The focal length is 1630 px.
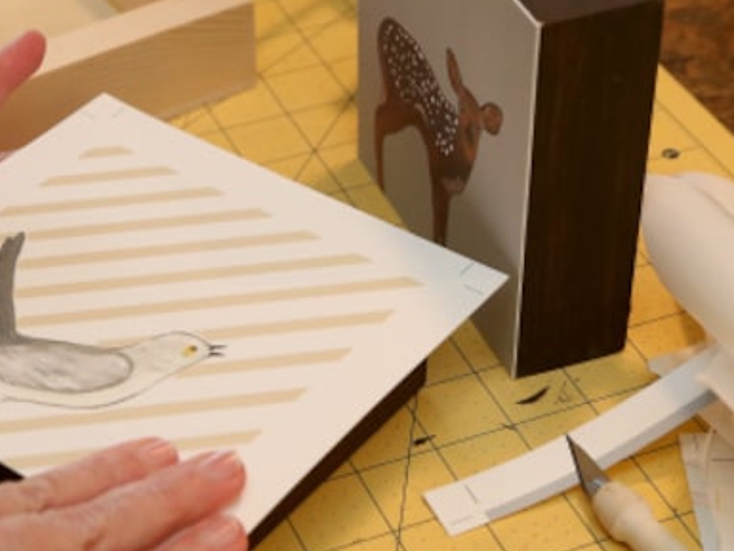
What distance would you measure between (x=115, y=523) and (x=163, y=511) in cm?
2

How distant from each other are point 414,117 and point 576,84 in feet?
0.54

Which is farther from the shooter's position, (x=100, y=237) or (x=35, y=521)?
(x=100, y=237)

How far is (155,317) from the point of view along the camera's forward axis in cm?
79

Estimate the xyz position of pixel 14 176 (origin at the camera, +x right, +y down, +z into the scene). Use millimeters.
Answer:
(-190, -53, 872)

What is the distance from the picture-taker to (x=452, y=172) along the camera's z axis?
861mm

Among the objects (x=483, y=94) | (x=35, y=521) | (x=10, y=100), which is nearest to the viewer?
(x=35, y=521)

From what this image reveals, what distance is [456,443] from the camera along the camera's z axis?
2.68 feet

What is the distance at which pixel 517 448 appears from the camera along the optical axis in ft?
2.67

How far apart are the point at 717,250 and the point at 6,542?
0.35 m

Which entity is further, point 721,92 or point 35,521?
point 721,92

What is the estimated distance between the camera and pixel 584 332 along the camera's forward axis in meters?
0.85

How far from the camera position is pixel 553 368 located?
860mm

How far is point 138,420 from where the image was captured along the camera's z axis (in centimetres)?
74

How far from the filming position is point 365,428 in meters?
0.78

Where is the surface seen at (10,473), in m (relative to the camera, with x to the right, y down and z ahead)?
(-0.16, 0.09, 0.73)

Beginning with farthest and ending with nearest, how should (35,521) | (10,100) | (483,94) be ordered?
(10,100) → (483,94) → (35,521)

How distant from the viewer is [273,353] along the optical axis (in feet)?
2.55

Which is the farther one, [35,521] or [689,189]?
[689,189]

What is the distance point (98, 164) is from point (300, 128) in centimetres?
18

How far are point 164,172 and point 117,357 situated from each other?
144 millimetres

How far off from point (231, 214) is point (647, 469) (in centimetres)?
25

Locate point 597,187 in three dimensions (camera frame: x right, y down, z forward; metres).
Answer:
(0.11, -0.04, 0.79)
